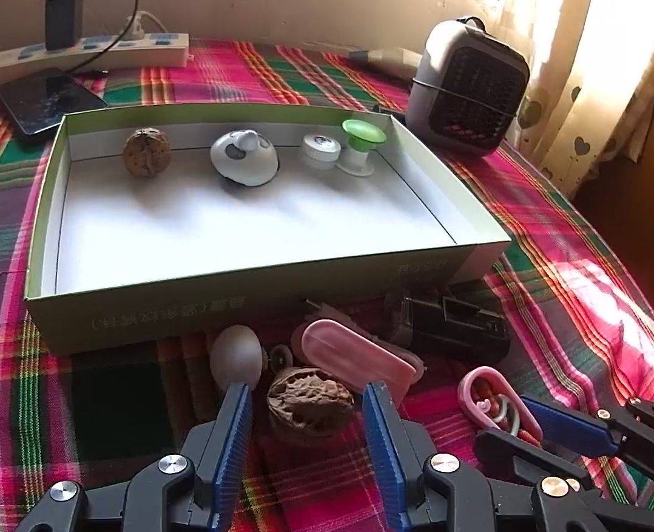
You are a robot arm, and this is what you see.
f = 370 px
> ok so pixel 15,226 and pixel 47,70, which one is further away from the camera in this shot
1) pixel 47,70 2) pixel 15,226
1
> What's the distance from my viewpoint to pixel 362,125?
1) 51.6cm 2) 12.8cm 3) 103.4cm 4) 25.7cm
4
> What's the depth to pixel 452,207?
1) 24.2cm 2) 12.9cm
1
> What's the camera depth reading for pixel 360,317?
1) 4.1cm 2) 8.4cm 3) 2.0cm 4) 17.5cm
4
> At what distance from the camera does pixel 245,431 appear?
1) 9.7cm 2) 60.2cm 3) 32.8cm 4) 17.9cm
1
> How much distance separates the camera from pixel 483,344?
1) 11.3cm 2) 16.8cm
2
